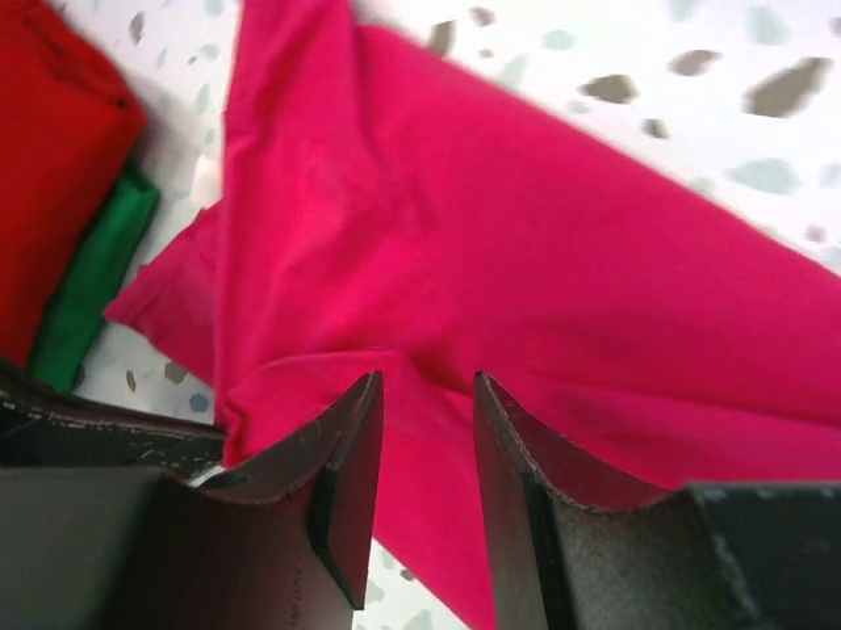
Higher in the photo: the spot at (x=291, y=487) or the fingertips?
the fingertips
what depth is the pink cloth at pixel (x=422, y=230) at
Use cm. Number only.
22
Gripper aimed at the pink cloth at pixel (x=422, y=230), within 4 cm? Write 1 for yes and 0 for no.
1
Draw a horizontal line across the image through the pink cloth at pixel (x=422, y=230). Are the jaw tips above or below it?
below
